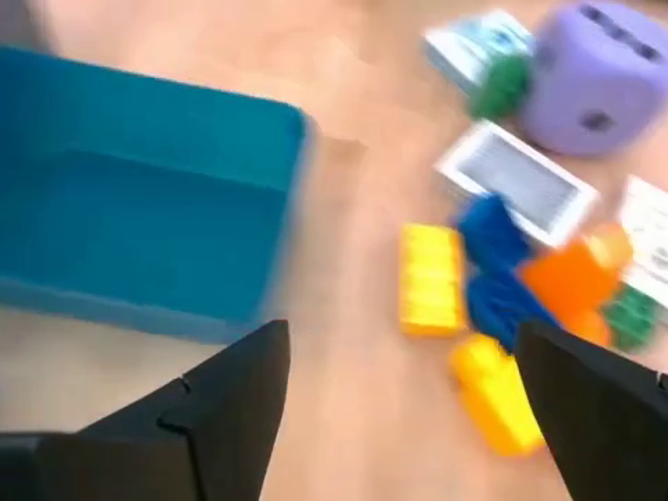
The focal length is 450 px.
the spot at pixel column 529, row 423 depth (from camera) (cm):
21
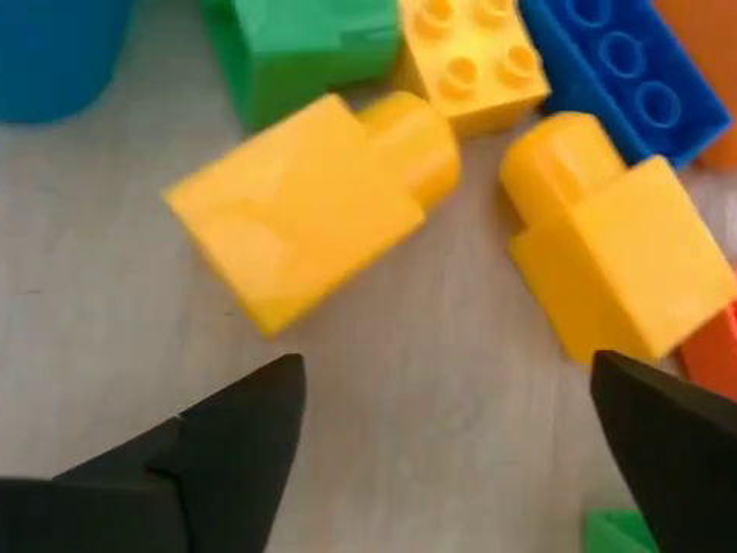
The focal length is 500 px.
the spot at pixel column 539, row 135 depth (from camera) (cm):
11
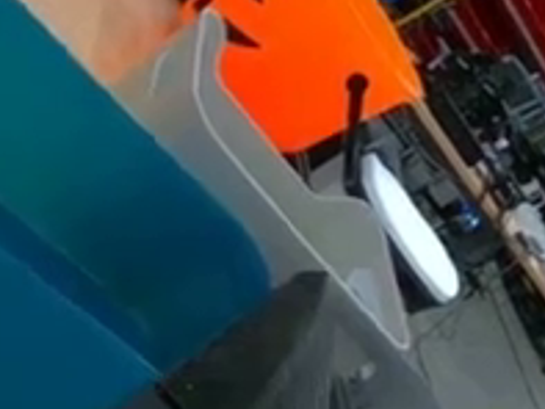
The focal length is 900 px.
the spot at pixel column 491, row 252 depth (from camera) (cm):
285
